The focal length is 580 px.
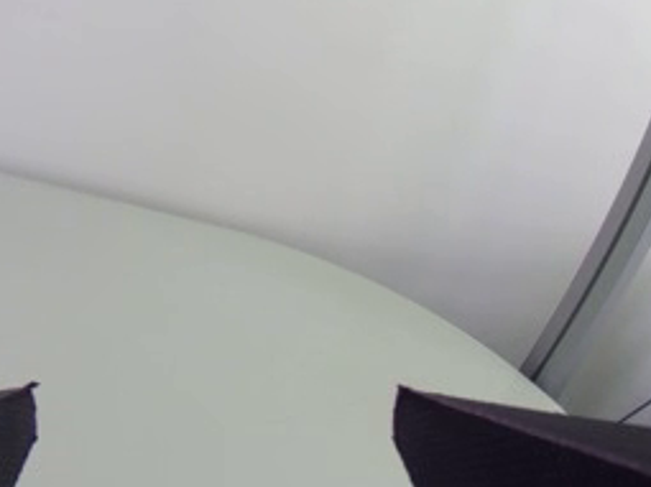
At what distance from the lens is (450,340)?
28.94 inches

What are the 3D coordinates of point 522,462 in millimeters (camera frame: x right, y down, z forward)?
(27, 28, 69)

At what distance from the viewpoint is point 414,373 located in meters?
0.631

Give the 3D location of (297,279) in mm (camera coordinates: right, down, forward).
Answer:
(-35, 45, 729)

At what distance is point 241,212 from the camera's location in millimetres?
808

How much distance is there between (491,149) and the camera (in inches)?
32.97

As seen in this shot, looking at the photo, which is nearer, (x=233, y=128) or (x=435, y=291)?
(x=233, y=128)

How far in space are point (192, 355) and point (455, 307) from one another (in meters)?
0.560

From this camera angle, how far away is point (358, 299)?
74.5cm

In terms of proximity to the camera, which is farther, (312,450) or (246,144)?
(246,144)

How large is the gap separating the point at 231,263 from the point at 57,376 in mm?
306

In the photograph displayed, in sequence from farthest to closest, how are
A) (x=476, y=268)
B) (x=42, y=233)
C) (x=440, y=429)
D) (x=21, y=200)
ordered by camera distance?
1. (x=476, y=268)
2. (x=21, y=200)
3. (x=42, y=233)
4. (x=440, y=429)

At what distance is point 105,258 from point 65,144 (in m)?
0.213

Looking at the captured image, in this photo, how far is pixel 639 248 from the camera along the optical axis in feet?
2.098

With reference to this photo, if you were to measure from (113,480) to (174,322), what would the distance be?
0.693ft

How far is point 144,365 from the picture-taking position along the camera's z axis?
475mm

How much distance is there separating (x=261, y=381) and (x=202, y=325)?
8.9 centimetres

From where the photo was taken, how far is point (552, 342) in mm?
731

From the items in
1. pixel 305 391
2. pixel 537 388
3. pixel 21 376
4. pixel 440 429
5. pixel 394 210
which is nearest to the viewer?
pixel 440 429

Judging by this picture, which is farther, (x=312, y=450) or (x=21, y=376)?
(x=312, y=450)

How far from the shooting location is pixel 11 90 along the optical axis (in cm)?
66.0

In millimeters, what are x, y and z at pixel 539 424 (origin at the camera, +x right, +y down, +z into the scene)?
(29, 24, 72)

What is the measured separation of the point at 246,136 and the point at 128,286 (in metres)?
0.281
